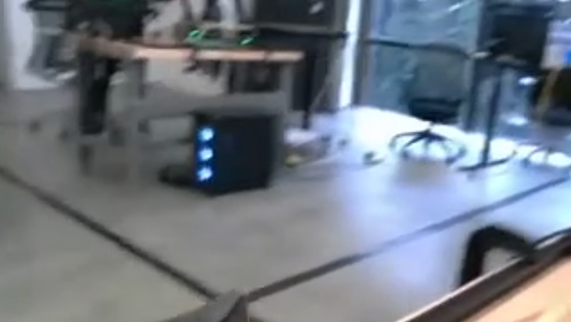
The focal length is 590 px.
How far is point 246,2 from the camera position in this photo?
13.065 ft

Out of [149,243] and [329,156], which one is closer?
[149,243]

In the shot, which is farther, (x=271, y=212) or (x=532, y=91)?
(x=532, y=91)

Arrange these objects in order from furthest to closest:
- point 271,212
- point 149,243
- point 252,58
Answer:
1. point 252,58
2. point 271,212
3. point 149,243

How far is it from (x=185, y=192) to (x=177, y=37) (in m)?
0.88

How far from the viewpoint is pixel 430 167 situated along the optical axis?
452.0 cm

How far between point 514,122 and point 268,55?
86.21 inches

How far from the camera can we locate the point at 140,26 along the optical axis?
3490 mm

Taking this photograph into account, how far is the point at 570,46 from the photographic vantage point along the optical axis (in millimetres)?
4156

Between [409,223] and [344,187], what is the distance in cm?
67.9

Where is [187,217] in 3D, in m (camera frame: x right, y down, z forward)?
(-0.497, 0.299, 3.083)

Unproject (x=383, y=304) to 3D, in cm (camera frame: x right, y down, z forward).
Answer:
(39.6, 57.6, 228.5)

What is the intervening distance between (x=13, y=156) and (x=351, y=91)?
9.810ft

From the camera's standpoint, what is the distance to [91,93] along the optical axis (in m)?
3.54

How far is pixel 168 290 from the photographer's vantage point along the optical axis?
7.519 ft

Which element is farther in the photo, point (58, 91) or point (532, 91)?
point (58, 91)

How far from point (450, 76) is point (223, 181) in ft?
7.13

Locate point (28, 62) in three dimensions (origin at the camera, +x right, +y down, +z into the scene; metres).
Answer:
(-2.018, -0.765, 4.990)

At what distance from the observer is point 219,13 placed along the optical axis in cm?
370.3

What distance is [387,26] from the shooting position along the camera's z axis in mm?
5364

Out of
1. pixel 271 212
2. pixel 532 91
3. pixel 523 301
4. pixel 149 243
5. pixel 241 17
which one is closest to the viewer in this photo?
pixel 523 301

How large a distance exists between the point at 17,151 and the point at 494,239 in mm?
3810

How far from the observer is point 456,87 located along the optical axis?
15.018 feet
